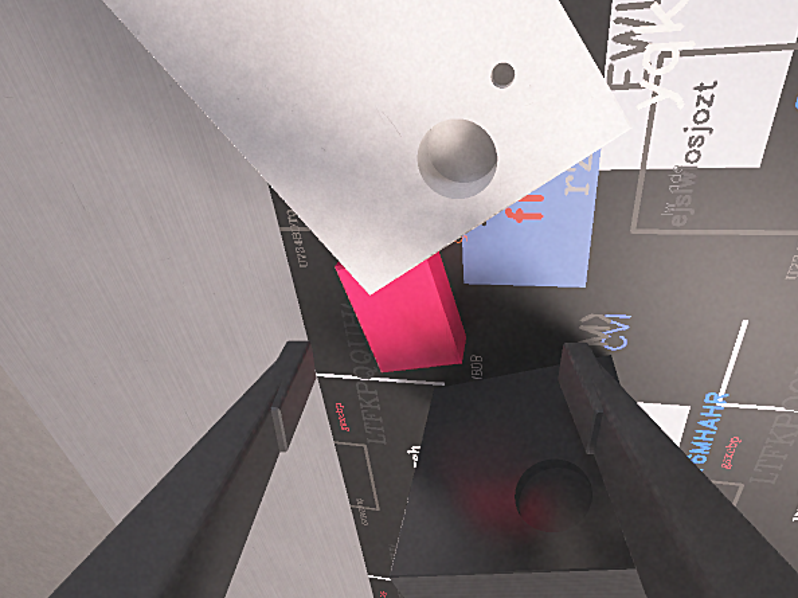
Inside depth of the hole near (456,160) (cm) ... 1.3
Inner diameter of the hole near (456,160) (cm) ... 1.9
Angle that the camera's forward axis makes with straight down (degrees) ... 36
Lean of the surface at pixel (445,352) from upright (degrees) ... 89
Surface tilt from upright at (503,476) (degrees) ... 0
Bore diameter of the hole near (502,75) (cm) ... 0.5
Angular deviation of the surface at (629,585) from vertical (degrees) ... 90
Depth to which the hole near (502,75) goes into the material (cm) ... 0.6
